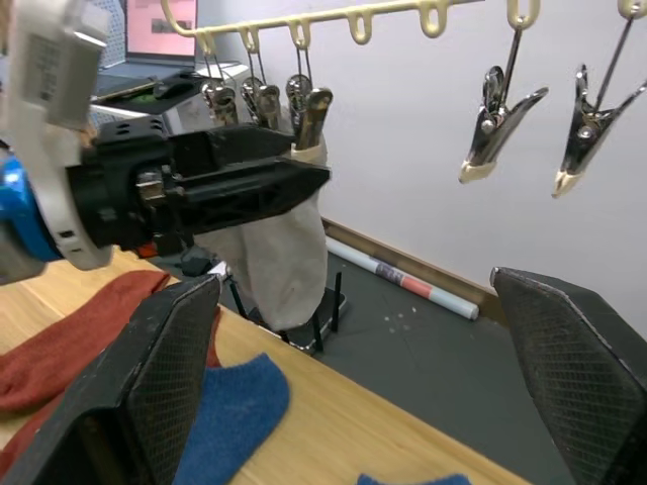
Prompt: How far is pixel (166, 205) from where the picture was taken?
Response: Measured from the camera, pixel (166, 205) is 17.2 centimetres away.

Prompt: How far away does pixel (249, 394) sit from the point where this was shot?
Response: As far as I can tell, pixel (249, 394) is 30.4 centimetres from the camera.

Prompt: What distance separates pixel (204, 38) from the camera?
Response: In camera coordinates, pixel (204, 38) has a depth of 22.1 centimetres.

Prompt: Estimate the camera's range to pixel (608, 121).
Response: Pixel (608, 121) sits 17.3 centimetres from the camera.

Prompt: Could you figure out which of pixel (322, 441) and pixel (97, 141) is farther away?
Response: Of pixel (322, 441) and pixel (97, 141), the one sitting further away is pixel (322, 441).

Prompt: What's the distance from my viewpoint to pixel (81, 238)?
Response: The camera sees pixel (81, 238) at a depth of 17.1 centimetres.

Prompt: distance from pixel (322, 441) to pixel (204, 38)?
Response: From pixel (322, 441) to pixel (204, 38) it is 27.0 centimetres.

